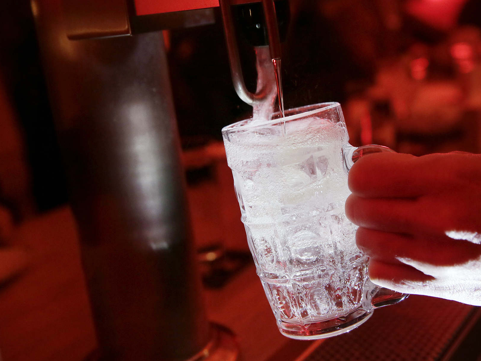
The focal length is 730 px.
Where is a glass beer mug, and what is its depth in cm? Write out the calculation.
Position in the image: (304, 220)
Endpoints: (278, 113), (330, 336)
Size in pixels = √((330 - 278)² + (336 - 113)²) = 229 px
Real size ≈ 14.8 cm
Distance = focal length · real size / size in pixels = 730 · 14.8 / 229 = 47.2 cm
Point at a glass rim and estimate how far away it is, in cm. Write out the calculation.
Position in the image: (281, 119)
Endpoints: (221, 130), (338, 103)
Size in pixels = √((338 - 221)² + (130 - 103)²) = 120 px
Real size ≈ 7.8 cm
Distance = focal length · real size / size in pixels = 730 · 7.8 / 120 = 47.5 cm
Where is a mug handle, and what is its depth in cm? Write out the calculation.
Position in the image: (350, 160)
Endpoints: (359, 148), (387, 305)
Size in pixels = √((387 - 359)² + (305 - 148)²) = 159 px
Real size ≈ 10.7 cm
Distance = focal length · real size / size in pixels = 730 · 10.7 / 159 = 49.1 cm
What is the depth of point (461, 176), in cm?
43.1
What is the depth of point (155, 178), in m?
0.52
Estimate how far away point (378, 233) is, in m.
0.45
